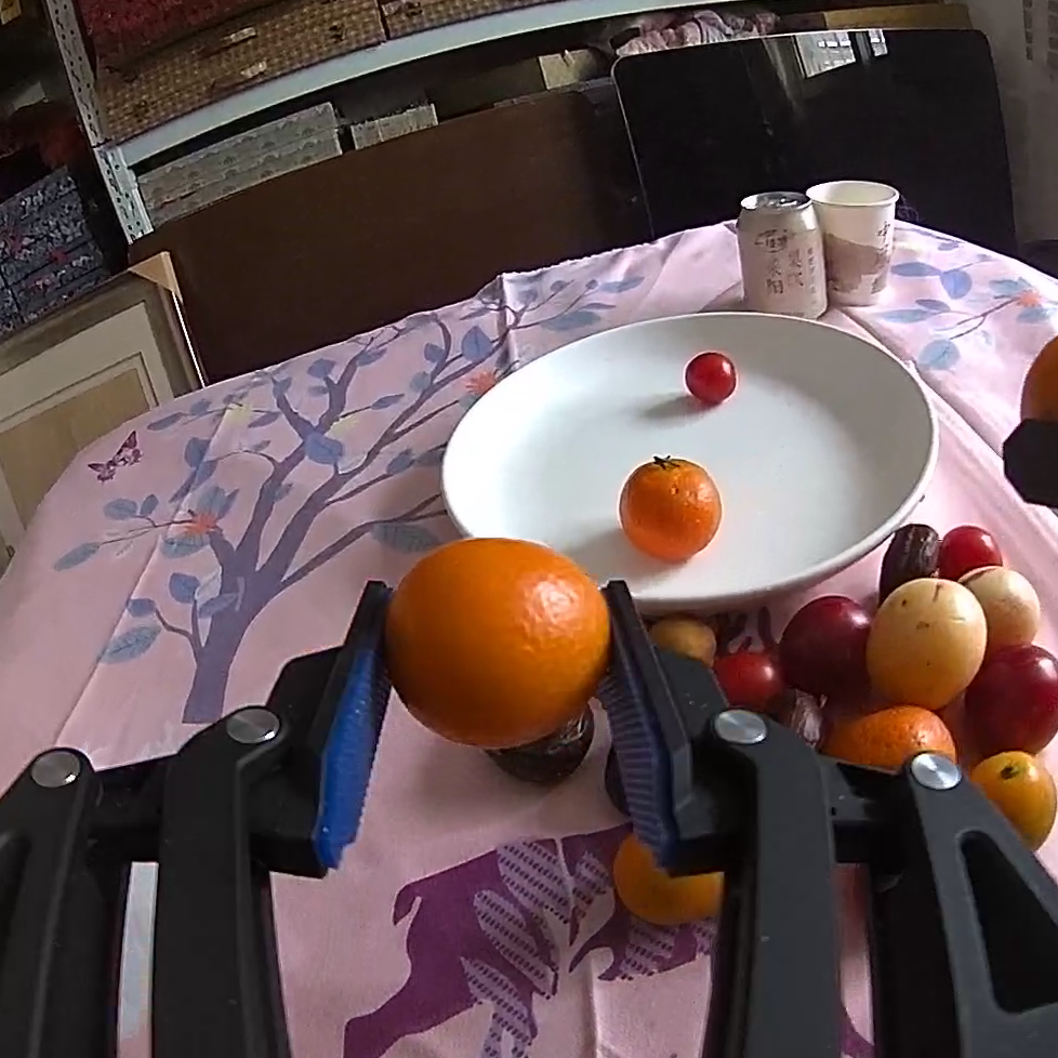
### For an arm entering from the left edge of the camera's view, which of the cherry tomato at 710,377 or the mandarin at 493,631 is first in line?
The mandarin.

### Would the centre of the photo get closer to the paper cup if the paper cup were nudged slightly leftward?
Yes.

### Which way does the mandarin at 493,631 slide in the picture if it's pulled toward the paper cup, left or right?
Right.

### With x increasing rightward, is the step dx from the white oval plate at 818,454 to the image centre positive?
No.

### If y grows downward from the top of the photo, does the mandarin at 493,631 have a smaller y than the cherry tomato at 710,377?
No.

